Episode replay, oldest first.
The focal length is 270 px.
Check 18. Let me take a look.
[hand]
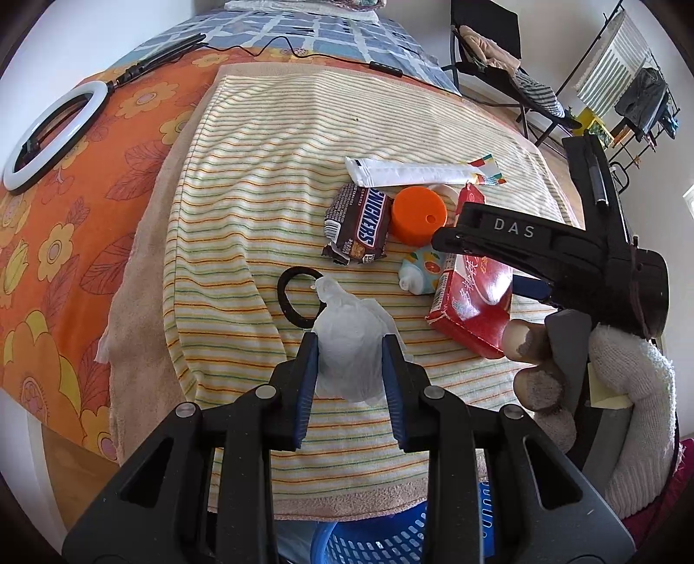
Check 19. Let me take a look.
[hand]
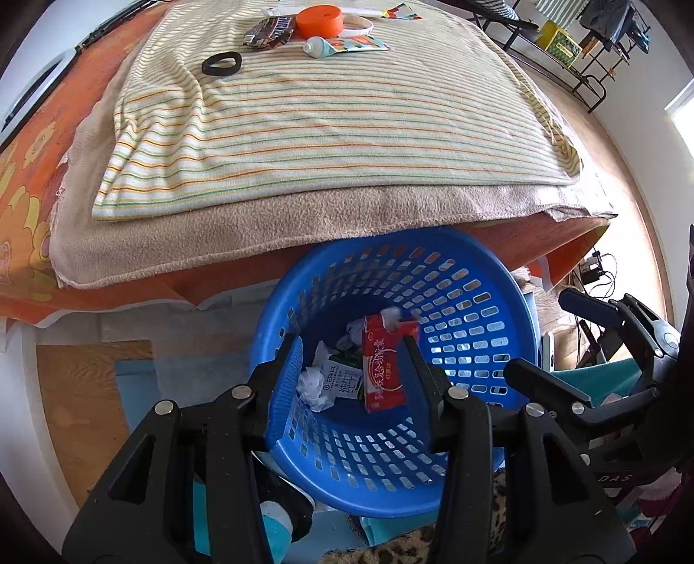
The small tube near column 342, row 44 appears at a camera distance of 18 centimeters.
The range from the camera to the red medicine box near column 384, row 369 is 34 centimeters.
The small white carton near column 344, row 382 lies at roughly 36 centimeters from the camera.
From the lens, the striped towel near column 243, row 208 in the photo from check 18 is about 19 centimeters away.
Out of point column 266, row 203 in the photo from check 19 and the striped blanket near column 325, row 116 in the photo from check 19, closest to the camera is point column 266, row 203 in the photo from check 19.
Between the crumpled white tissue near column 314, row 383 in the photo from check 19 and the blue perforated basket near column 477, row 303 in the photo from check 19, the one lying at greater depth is the crumpled white tissue.
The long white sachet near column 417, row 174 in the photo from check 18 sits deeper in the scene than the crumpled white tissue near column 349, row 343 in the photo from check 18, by 12 centimeters.
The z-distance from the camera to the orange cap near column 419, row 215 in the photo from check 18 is 20 centimeters.
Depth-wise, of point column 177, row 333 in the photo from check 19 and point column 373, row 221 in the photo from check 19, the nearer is point column 373, row 221 in the photo from check 19.
